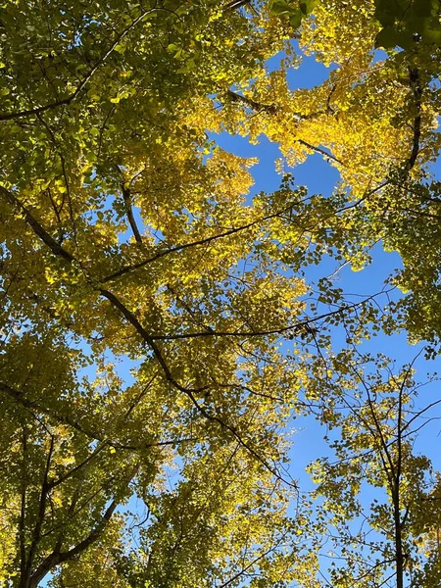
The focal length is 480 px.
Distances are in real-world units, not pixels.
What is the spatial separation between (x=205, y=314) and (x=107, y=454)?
280 centimetres

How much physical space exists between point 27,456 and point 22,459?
0.44 metres

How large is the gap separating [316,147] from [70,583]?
11419mm

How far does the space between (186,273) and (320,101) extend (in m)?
6.00

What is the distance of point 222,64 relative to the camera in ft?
22.5

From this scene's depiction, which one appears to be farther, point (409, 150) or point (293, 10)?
point (409, 150)

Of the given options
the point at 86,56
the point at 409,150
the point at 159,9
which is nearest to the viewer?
the point at 159,9

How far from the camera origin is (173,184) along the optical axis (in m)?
7.93

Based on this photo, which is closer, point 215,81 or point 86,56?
point 86,56

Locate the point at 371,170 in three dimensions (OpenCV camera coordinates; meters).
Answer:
(2.51, -2.06, 7.92)

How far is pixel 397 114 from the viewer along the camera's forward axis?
6.96 meters

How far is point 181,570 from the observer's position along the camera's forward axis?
27.5 ft

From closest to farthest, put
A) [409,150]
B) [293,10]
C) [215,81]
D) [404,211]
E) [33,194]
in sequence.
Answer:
[293,10] < [33,194] < [404,211] < [215,81] < [409,150]

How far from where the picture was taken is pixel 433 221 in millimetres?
6406

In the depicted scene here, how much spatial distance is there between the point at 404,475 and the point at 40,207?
23.0 ft

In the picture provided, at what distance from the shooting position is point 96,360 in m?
11.4

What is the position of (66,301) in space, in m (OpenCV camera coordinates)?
(-1.90, 0.09, 5.89)

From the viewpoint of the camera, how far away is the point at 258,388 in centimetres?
812

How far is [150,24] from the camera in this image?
4.32 metres

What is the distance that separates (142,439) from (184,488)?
2.11m

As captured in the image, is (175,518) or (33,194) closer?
(33,194)

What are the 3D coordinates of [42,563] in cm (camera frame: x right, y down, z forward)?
(-313, 475, 841)

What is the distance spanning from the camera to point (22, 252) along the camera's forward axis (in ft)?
23.6
